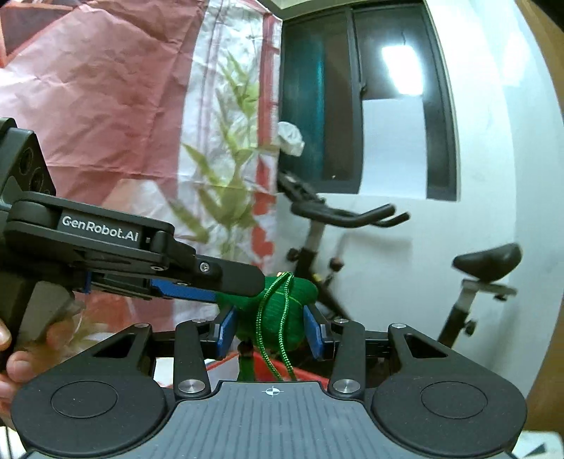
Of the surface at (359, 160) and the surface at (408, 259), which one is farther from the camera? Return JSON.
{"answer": "surface at (359, 160)"}

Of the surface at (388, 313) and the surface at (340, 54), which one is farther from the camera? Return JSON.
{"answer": "surface at (340, 54)"}

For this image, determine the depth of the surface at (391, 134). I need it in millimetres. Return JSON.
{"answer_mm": 1103}

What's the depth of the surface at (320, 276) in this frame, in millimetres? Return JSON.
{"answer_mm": 1008}

